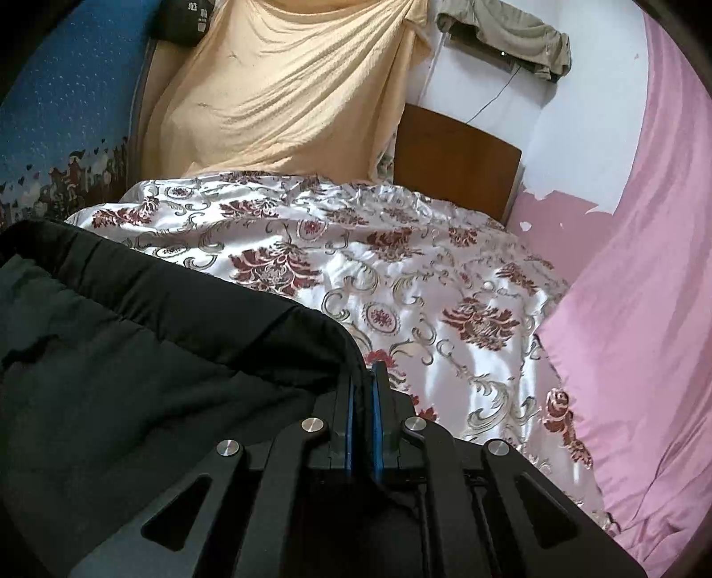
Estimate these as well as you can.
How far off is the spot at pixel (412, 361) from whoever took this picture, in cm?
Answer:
roughly 36.3 centimetres
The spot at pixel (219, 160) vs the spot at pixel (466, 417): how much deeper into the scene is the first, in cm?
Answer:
roughly 56.6 centimetres
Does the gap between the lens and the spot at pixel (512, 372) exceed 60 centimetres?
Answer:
no
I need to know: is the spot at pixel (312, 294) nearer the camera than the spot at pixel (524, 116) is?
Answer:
yes
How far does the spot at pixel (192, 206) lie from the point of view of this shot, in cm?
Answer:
roughly 51.5 centimetres
